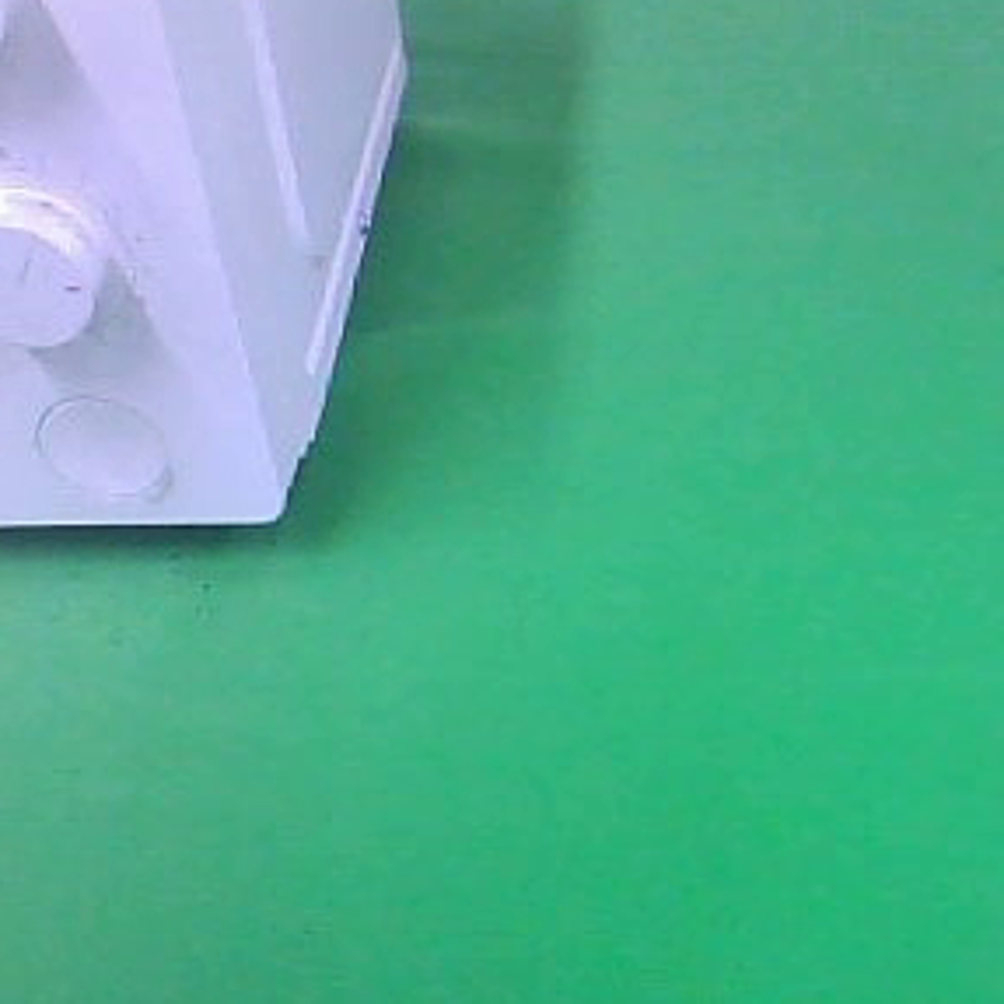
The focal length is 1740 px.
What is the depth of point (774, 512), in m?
0.548
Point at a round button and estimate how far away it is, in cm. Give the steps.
Position in the image: (106, 446)
Edges: (59, 402), (153, 496)
Apparent span = sqrt((153 - 59)^2 + (496 - 402)^2) = 133 px
Actual span: about 3.6 cm
Distance = focal length * actual span / apparent span = 1740 * 3.6 / 133 = 47.1 cm
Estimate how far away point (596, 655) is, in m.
0.506
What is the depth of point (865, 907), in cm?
44.7
